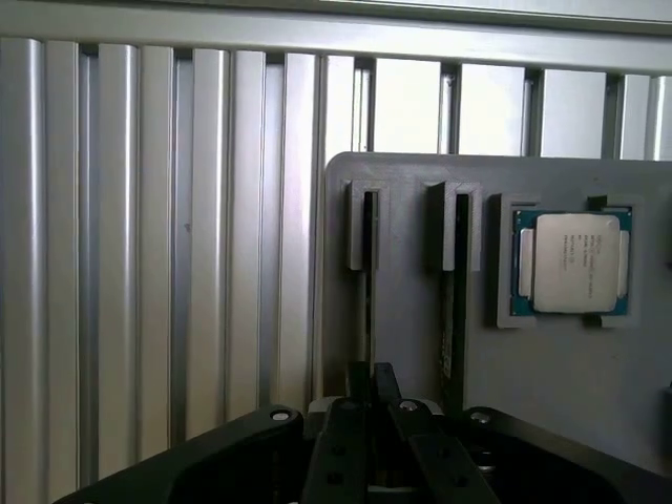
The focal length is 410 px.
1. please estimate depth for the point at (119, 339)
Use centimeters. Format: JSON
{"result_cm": 18.2}
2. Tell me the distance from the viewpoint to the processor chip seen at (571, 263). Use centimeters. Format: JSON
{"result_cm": 17.2}
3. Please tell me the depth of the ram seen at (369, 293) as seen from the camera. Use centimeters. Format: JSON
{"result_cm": 17.3}
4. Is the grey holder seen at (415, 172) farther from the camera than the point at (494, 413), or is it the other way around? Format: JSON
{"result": "grey holder seen at (415, 172)"}
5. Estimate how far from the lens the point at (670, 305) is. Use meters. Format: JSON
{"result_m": 0.191}
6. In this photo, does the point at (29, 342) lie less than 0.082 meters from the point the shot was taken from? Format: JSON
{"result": false}
